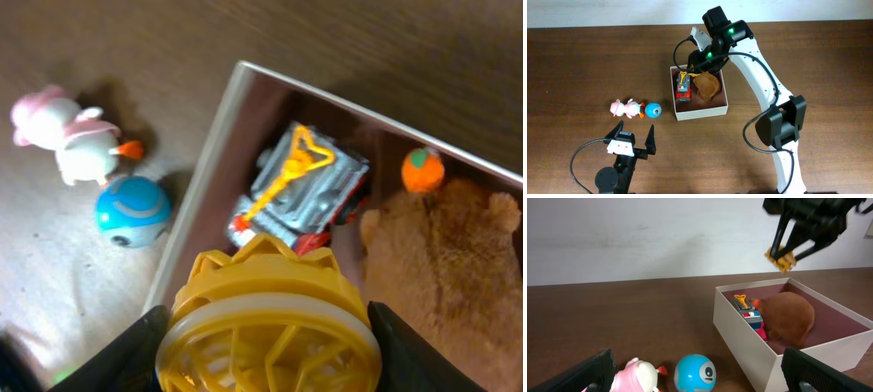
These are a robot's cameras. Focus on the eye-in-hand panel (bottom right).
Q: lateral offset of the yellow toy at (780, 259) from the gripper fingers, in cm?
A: 14 centimeters to the right or so.
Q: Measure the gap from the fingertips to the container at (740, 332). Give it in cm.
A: About 20 centimeters from the container at (740, 332).
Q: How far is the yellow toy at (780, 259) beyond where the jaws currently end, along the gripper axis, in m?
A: 0.22 meters more.
